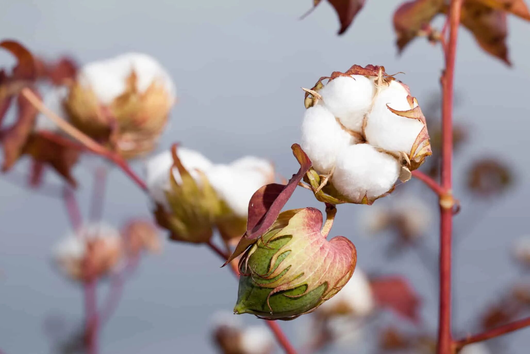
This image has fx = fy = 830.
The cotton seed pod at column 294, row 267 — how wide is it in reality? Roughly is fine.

1 in

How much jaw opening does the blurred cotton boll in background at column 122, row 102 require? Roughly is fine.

2 in

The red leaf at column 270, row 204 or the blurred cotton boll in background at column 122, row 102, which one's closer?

The red leaf

